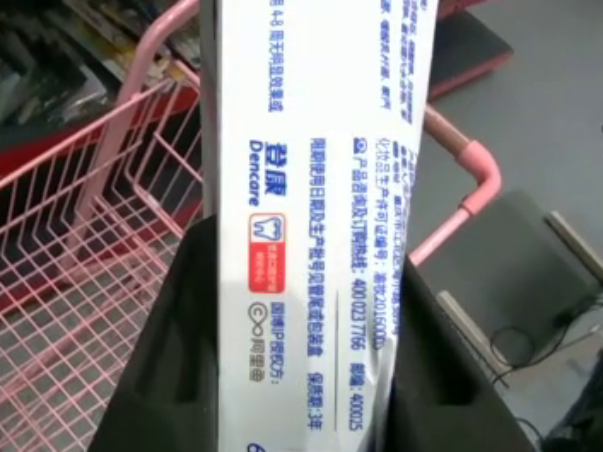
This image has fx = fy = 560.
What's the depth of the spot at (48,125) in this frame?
904 millimetres
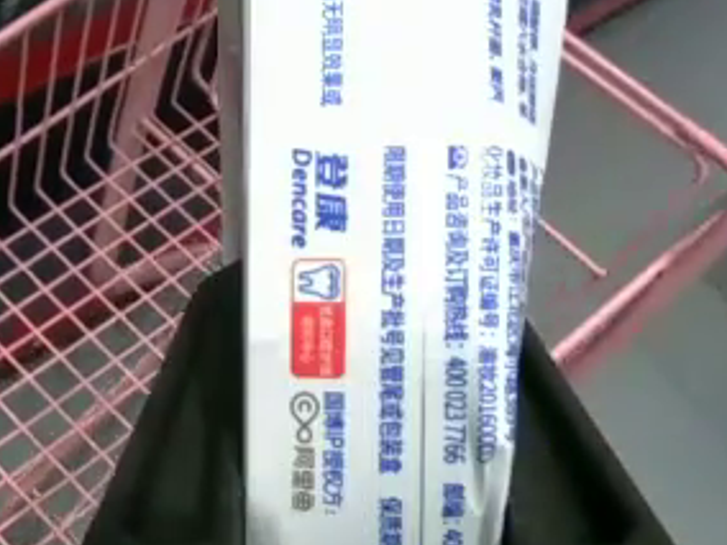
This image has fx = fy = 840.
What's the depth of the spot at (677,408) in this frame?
1362 millimetres
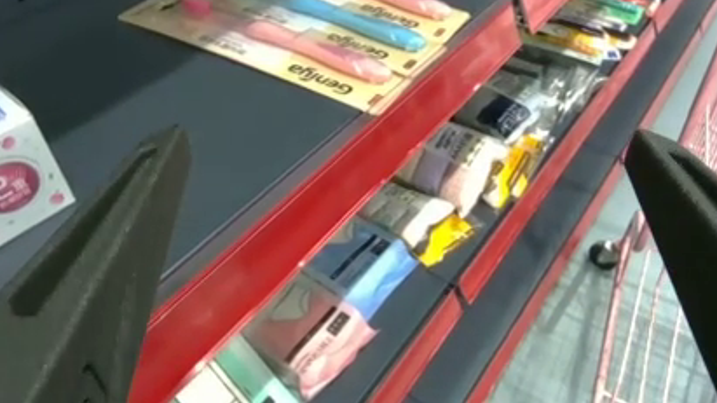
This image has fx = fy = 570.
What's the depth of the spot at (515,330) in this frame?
1150 millimetres
